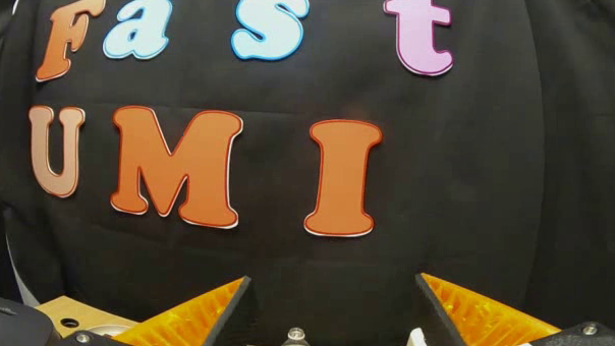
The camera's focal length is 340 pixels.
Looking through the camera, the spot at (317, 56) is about 77 cm away.
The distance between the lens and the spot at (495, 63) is 78 cm.
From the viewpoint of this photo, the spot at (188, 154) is 76 cm away.
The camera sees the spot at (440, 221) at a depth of 76 cm.
